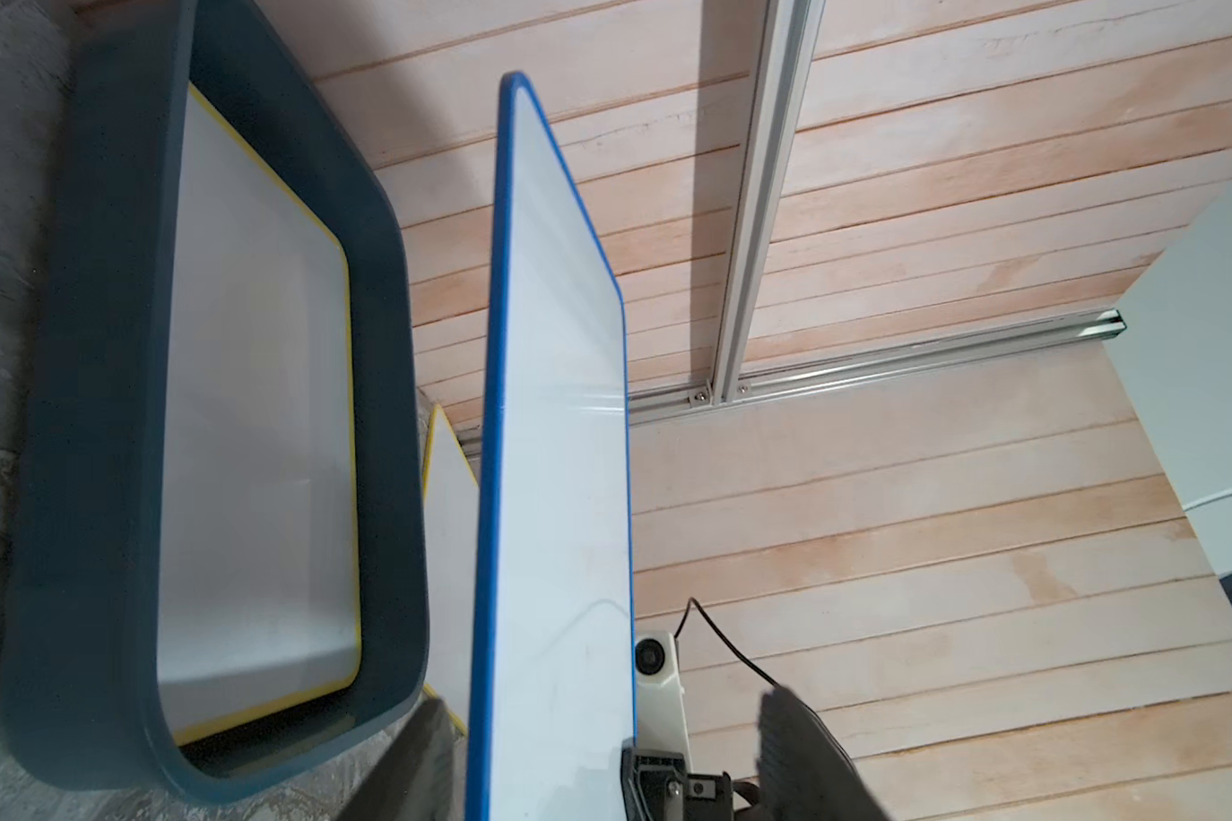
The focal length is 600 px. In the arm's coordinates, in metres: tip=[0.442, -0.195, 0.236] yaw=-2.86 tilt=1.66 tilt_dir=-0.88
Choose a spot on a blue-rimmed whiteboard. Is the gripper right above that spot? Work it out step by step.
Blue-rimmed whiteboard: at (554, 613)
Spot straight below the gripper: left of the picture
Error right in the picture ≈ 0.032 m
Error up in the picture ≈ 0.125 m
Picture right, in the arm's axes = (cos(yaw), sin(yaw)) = (cos(-2.86), sin(-2.86)) = (-0.961, -0.278)
Picture up, in the arm's axes = (-sin(yaw), cos(yaw)) = (0.278, -0.961)
Move = error right * picture right + error up * picture up = 0.032 * (-0.961, -0.278) + 0.125 * (0.278, -0.961) = (0.004, -0.129) m
Target = tip + move = (0.442, -0.195) + (0.004, -0.129) = (0.446, -0.324) m
Distance to move = sqrt(0.004^2 + (-0.129)^2) = 0.129 m
Lined up (within 0.02 m)? 0.129 >= 0.02, so no
